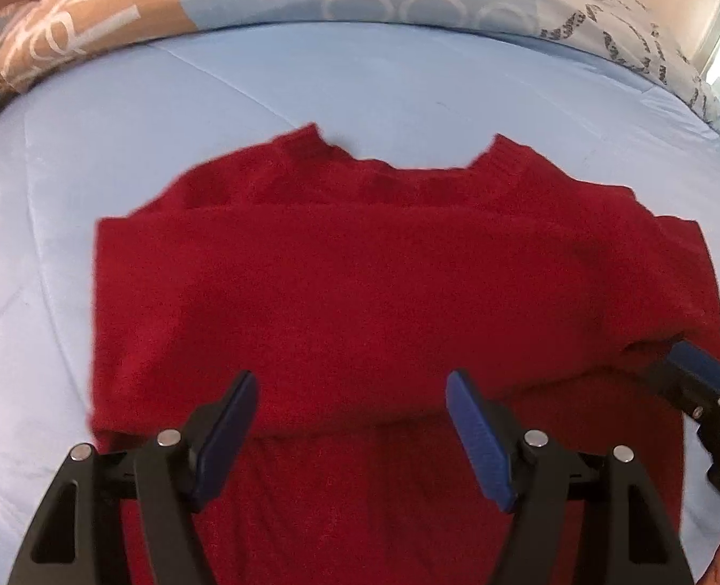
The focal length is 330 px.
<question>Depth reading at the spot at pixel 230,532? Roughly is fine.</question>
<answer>Estimated at 12 centimetres.</answer>
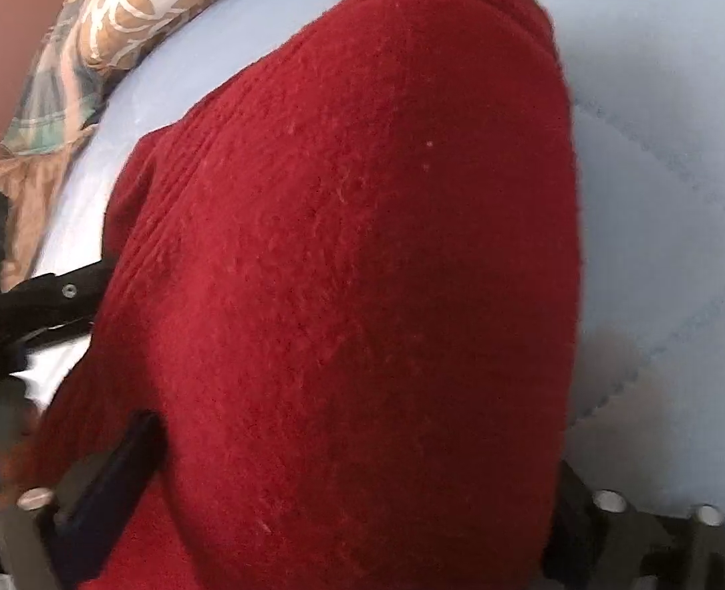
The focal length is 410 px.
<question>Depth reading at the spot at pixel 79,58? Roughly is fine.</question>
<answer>Estimated at 63 centimetres.</answer>
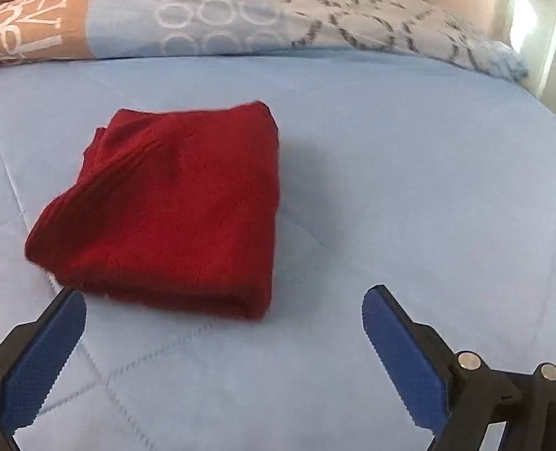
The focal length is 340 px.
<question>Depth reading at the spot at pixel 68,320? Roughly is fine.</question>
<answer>Estimated at 9 centimetres.</answer>
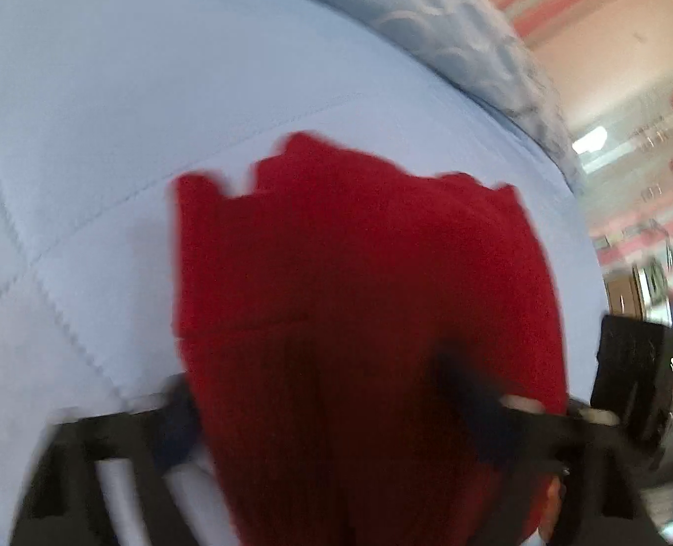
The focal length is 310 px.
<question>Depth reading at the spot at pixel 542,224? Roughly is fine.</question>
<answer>Estimated at 44 centimetres.</answer>
